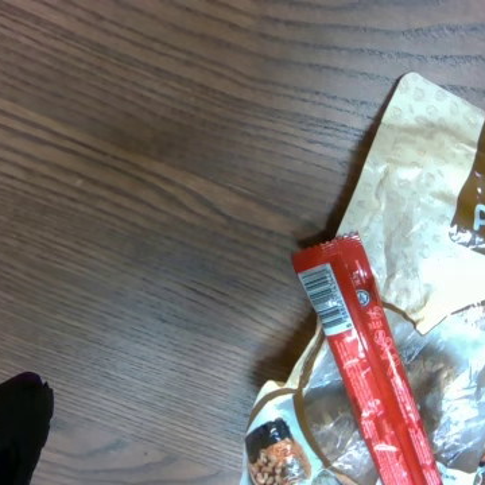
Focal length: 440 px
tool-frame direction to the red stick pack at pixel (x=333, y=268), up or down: Down.
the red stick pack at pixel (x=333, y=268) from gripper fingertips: 11.2 centimeters.
